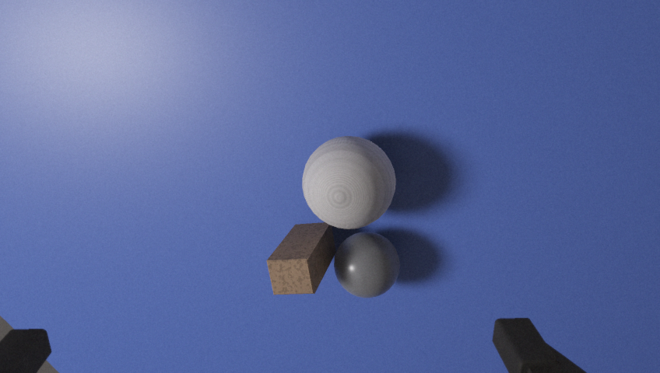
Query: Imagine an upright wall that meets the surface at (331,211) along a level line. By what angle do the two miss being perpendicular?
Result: 24°
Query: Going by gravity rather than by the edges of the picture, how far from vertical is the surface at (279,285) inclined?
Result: 90°
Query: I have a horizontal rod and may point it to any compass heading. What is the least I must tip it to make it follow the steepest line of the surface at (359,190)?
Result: 23°
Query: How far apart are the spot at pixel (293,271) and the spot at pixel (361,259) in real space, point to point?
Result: 4.3 centimeters
